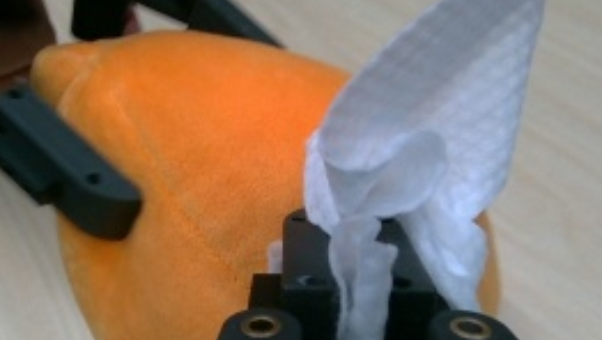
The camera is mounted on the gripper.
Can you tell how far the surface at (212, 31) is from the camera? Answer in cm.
The depth is 19.0 cm.
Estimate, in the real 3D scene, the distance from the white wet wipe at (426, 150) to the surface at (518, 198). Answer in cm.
Just about 15.6 cm.
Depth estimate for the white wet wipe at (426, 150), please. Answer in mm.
That's 99 mm.
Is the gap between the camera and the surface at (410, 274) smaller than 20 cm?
yes
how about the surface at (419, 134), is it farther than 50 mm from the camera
yes
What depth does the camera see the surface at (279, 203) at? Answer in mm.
Depth: 109 mm.
